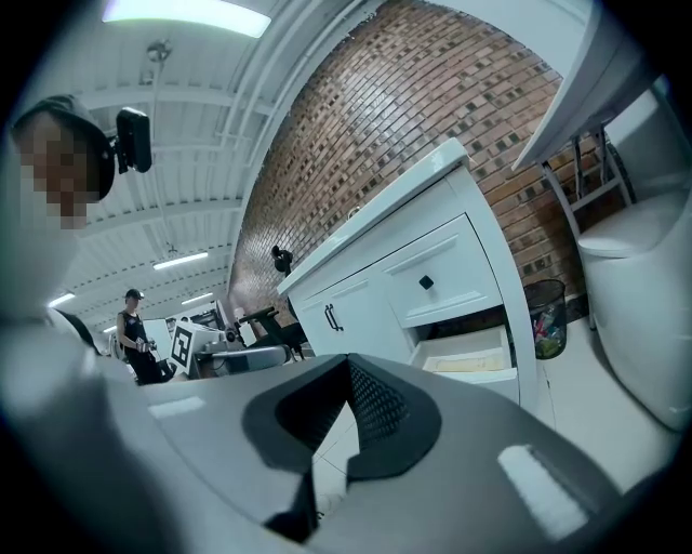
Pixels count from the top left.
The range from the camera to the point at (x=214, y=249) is 10.1 ft.
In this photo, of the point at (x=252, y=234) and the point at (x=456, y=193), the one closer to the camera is the point at (x=456, y=193).
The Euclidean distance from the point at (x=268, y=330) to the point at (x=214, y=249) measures 11.3 ft.
